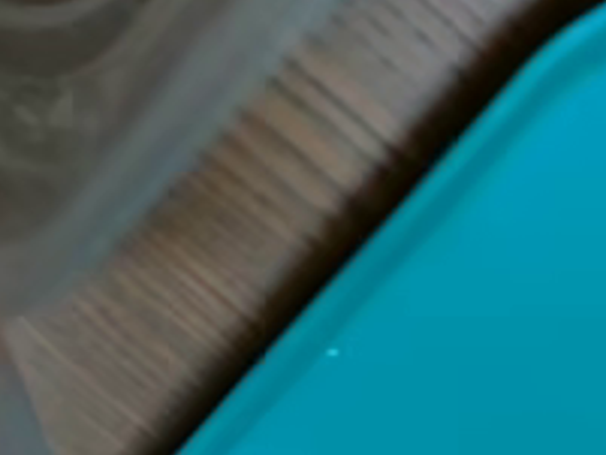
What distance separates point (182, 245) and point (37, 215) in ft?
0.118

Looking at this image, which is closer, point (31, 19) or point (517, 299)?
point (31, 19)

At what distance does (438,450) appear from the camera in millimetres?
256

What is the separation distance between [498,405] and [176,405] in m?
0.079

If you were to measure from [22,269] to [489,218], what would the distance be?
11.0 cm

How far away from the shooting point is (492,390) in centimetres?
25.1

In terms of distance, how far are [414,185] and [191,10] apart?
6.5 cm

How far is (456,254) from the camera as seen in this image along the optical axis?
0.785ft

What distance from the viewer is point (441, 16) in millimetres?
228

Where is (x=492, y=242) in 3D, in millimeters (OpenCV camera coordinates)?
(42, 4, 239)

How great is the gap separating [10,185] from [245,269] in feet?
0.199

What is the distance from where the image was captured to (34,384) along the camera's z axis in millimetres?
247

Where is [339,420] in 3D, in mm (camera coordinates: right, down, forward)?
(9, 49, 252)

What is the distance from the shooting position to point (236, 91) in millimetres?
229

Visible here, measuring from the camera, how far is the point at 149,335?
0.804 ft

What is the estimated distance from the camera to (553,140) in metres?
0.233

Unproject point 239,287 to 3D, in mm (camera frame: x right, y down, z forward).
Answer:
(-16, 15, 243)

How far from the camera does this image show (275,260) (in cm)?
24.1

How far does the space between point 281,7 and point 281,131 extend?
27 mm
